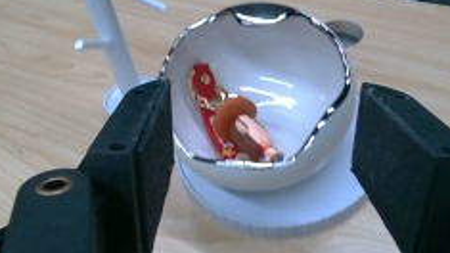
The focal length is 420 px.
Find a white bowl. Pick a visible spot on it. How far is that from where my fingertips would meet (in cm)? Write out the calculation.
Where the fingertips would meet: at (263, 123), depth ≈ 11.2 cm
White bowl: at (272, 52), depth ≈ 34.1 cm
Forward = object depth − fingertip depth = 34.1 − 11.2 = 22.9 cm
Right of the fingertips ≈ 2.5 cm
Down from the fingertips ≈ -4.5 cm
Total distance = √(forward² + right² + down²) = √(22.9² + 2.5² + (-4.5)²) = 23.5 cm
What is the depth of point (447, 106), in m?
0.356
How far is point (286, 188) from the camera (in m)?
0.302
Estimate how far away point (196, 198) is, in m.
0.306
